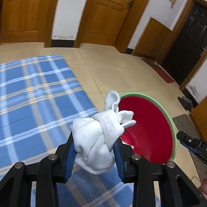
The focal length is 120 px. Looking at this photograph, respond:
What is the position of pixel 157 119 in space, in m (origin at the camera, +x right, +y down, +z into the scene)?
(0.192, 0.056, 0.387)

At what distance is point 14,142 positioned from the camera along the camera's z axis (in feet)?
0.479

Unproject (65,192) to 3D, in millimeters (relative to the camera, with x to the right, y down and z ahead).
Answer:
(-53, 129, 128)

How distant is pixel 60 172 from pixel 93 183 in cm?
11.9

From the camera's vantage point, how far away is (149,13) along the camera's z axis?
148.5cm

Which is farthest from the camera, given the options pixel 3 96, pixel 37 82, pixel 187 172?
pixel 187 172

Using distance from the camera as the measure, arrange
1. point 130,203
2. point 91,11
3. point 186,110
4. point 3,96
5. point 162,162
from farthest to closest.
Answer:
point 186,110 → point 91,11 → point 162,162 → point 3,96 → point 130,203

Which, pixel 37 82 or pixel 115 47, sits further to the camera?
pixel 115 47

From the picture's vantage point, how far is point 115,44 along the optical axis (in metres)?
2.131

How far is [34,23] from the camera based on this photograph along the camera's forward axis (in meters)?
1.214

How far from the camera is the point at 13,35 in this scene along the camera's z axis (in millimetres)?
1189

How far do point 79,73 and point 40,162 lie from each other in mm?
1245

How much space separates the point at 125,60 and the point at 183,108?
48.88 inches

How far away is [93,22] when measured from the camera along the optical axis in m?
1.595

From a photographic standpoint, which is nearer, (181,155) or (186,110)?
(181,155)

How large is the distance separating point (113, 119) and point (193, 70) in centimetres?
240.7

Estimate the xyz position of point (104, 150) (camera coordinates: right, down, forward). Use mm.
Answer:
(1, 40, 96)

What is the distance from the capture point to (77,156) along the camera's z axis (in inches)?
4.01

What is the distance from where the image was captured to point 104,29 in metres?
1.794

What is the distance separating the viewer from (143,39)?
6.365 feet

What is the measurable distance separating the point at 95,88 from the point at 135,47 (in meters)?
1.498

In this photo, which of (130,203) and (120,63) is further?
(120,63)

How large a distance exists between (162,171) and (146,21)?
2.293m
